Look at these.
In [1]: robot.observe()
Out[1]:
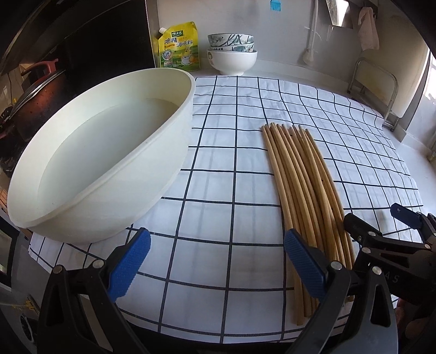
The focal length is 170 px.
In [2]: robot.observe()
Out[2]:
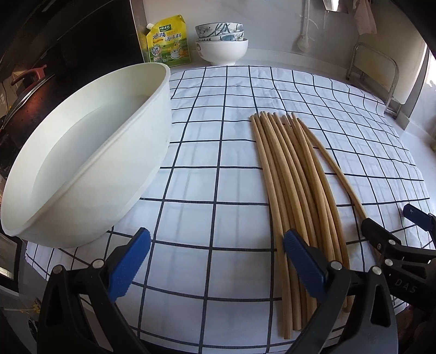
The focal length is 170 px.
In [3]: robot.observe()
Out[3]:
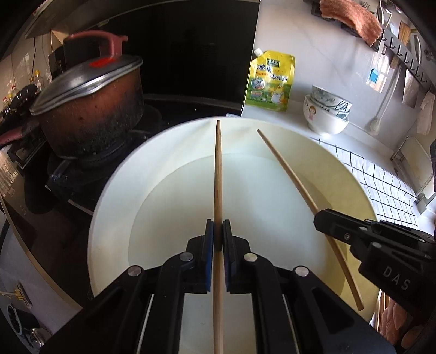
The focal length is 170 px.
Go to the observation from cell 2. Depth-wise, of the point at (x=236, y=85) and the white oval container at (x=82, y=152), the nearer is the white oval container at (x=82, y=152).
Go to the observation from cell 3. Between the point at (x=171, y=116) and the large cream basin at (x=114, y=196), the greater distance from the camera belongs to the point at (x=171, y=116).
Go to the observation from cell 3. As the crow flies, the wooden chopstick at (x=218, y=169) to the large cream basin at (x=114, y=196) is ten centimetres.
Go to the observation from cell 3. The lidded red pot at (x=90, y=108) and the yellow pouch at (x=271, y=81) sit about forty-three centimetres from each other.
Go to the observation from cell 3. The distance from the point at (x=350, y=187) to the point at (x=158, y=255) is twenty-four centimetres.
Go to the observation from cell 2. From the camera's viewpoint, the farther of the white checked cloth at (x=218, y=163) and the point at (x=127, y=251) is the white checked cloth at (x=218, y=163).
